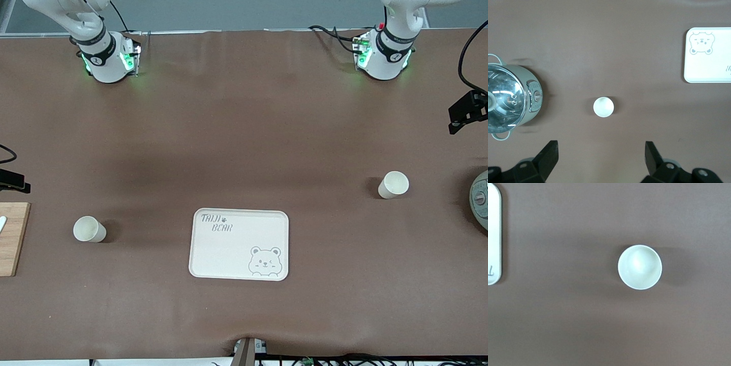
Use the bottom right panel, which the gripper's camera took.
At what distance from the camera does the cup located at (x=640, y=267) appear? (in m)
approx. 0.489 meters

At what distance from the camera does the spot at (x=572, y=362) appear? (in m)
approx. 0.586 meters

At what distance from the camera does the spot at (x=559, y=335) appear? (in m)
approx. 0.581 meters

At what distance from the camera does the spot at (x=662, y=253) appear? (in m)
approx. 0.488 meters

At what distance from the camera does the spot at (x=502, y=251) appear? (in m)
approx. 0.576 meters

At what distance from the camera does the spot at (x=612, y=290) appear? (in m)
approx. 0.529 meters

